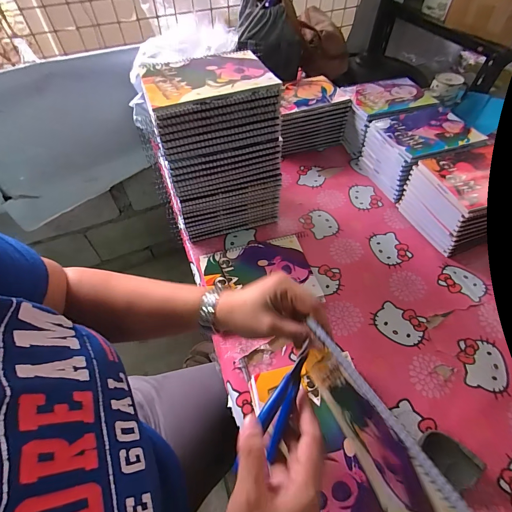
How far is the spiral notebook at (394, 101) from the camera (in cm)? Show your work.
Endpoints: (340, 88), (437, 102)
Real span: about 25.0 cm
Span in pixels = sqrt((437 - 340)^2 + (102 - 88)^2) = 98 px
Focal length: about 300 px
Depth = focal length * real span / span in pixels = 300 * 25.0 / 98 = 76.5 cm
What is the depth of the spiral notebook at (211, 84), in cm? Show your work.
Endpoints: (142, 89), (267, 68)
Real span: about 19.9 cm
Span in pixels = sqrt((267 - 142)^2 + (89 - 68)^2) = 127 px
Depth = focal length * real span / span in pixels = 300 * 19.9 / 127 = 47.0 cm
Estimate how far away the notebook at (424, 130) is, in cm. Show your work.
Endpoints: (362, 155), (471, 127)
Real span: about 25.4 cm
Span in pixels = sqrt((471 - 362)^2 + (155 - 127)^2) = 113 px
Depth = focal length * real span / span in pixels = 300 * 25.4 / 113 = 67.4 cm
